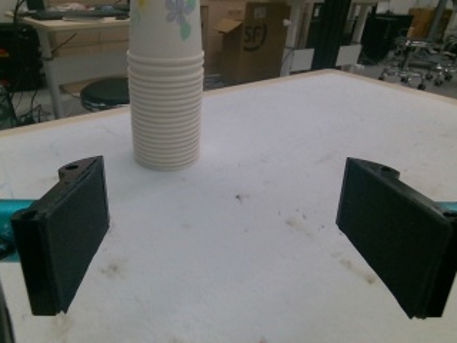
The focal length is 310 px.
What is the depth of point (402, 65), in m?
3.154
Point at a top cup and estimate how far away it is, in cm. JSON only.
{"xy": [164, 19], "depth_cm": 24.7}
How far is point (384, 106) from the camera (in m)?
0.502
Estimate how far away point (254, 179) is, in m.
0.308
